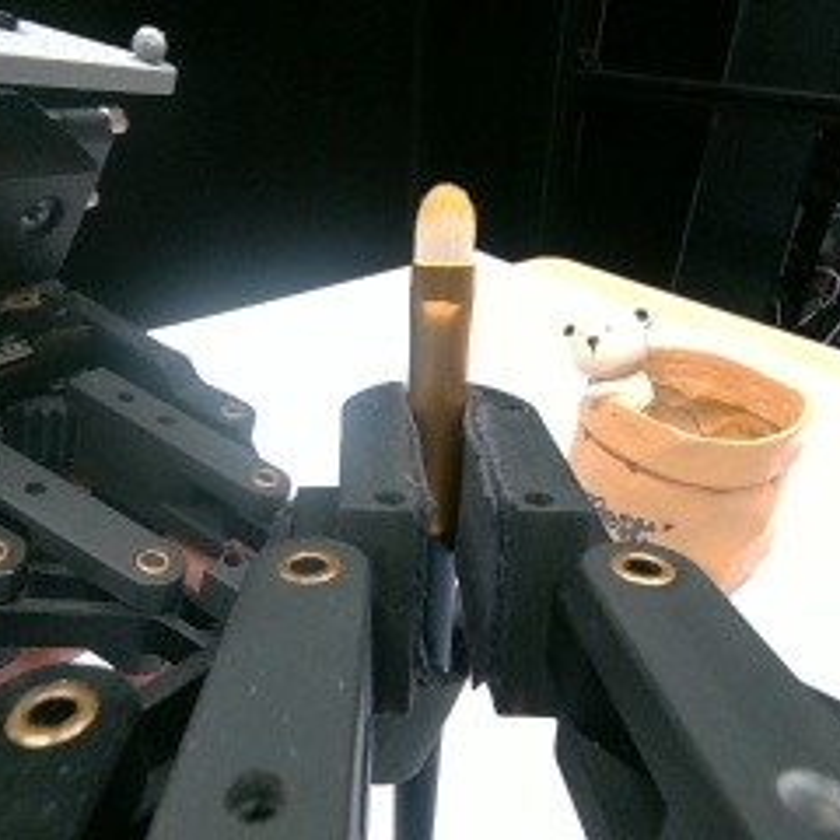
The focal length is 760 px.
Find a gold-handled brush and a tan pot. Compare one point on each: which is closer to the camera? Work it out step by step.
Gold-handled brush: pixel (442, 288), depth ≈ 9.4 cm
Tan pot: pixel (684, 463), depth ≈ 25.4 cm
Comparison: 9.4 < 25.4
Closer to the camera: gold-handled brush
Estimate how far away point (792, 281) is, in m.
1.72
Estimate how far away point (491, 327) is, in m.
0.53
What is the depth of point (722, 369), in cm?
29.8
